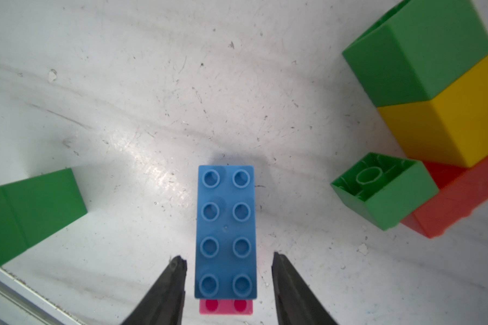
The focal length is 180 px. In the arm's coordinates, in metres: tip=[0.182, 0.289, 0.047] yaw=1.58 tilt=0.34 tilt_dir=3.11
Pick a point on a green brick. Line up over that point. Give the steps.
Green brick: pixel (428, 41)
Where the gripper would land: (229, 266)
Gap right in the picture ≈ 0.086 m
Gap up in the picture ≈ 0.101 m
Picture right, in the arm's axes = (cos(yaw), sin(yaw)) = (cos(1.58), sin(1.58)) = (-0.009, 1.000)
Picture up, in the arm's axes = (-sin(yaw), cos(yaw)) = (-1.000, -0.009)
Move = gap right × picture right + gap up × picture up = 0.086 × (-0.009, 1.000) + 0.101 × (-1.000, -0.009) = (-0.102, 0.085) m
New position = tip + move = (0.182, 0.289) + (-0.102, 0.085) = (0.080, 0.374) m
Distance to move = √((-0.102)² + 0.085²) = 0.133 m
Lined up to begin with (within 0.02 m)? 0.133 ≥ 0.02, so no
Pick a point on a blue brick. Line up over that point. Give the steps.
Blue brick: pixel (225, 231)
Where the gripper would land: (229, 266)
Gap right in the picture ≈ -0.002 m
Gap up in the picture ≈ 0.018 m
Picture right, in the arm's axes = (cos(yaw), sin(yaw)) = (cos(1.58), sin(1.58)) = (-0.009, 1.000)
Picture up, in the arm's axes = (-sin(yaw), cos(yaw)) = (-1.000, -0.009)
Move = gap right × picture right + gap up × picture up = -0.002 × (-0.009, 1.000) + 0.018 × (-1.000, -0.009) = (-0.018, -0.002) m
New position = tip + move = (0.182, 0.289) + (-0.018, -0.002) = (0.164, 0.287) m
Distance to move = √((-0.018)² + (-0.002)²) = 0.018 m
Lined up to begin with (within 0.02 m)? 0.018 < 0.02, so yes
